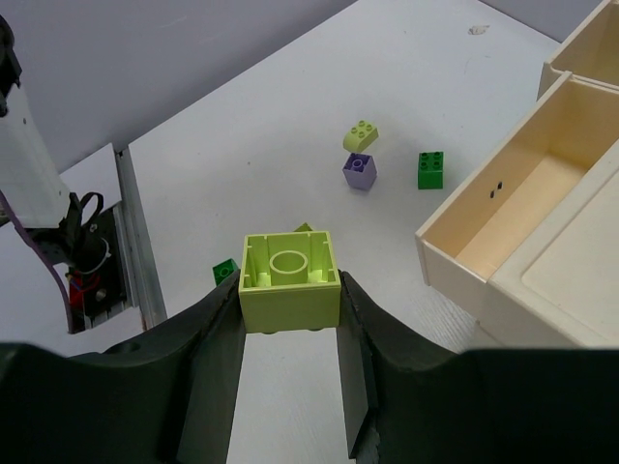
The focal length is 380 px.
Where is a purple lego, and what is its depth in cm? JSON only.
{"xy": [360, 168], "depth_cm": 51.1}
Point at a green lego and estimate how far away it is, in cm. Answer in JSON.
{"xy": [288, 285], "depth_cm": 12.2}
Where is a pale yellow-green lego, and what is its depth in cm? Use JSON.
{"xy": [364, 132], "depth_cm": 56.3}
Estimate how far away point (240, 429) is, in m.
0.433
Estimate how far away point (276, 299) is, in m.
0.123
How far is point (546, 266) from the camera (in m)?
0.184
